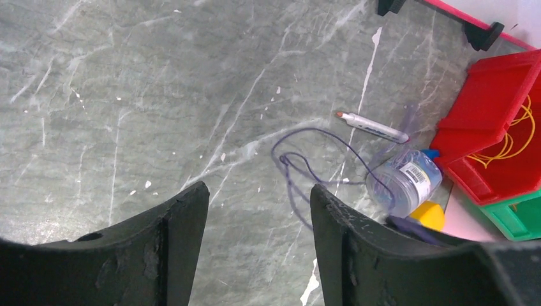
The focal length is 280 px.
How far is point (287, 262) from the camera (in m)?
0.30
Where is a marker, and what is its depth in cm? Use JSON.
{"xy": [357, 121], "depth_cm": 29.5}
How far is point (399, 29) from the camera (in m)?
0.32
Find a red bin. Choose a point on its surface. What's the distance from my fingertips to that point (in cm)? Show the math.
Where the fingertips would meet: at (258, 187), depth ≈ 14.9 cm
Red bin: at (504, 79), depth ≈ 32.4 cm
Ahead = object depth - fingertip depth = 32.4 - 14.9 = 17.5 cm
Right of the fingertips ≈ 28.5 cm
Down from the fingertips ≈ -10.7 cm
Distance = √(ahead² + right² + down²) = √(17.5² + 28.5² + (-10.7)²) = 35.1 cm
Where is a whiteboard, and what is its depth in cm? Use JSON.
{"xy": [504, 14], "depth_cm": 31.6}
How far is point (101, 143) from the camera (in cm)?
21.1
